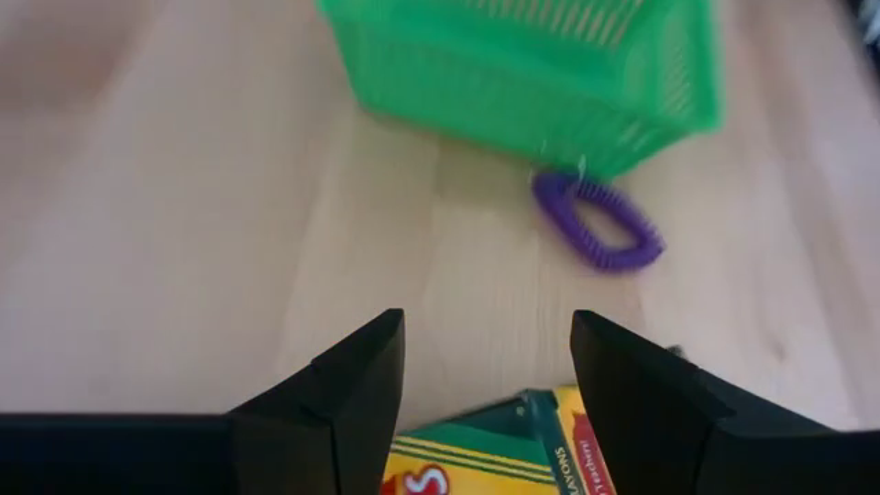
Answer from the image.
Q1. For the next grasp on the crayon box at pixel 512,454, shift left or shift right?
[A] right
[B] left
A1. [A]

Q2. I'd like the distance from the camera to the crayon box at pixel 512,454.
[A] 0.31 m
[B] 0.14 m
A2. [B]

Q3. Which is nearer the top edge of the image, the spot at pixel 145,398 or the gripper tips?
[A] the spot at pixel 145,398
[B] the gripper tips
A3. [B]

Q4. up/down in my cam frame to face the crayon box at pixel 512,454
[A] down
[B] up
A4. [A]

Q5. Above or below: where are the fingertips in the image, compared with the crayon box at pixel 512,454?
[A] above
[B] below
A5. [A]

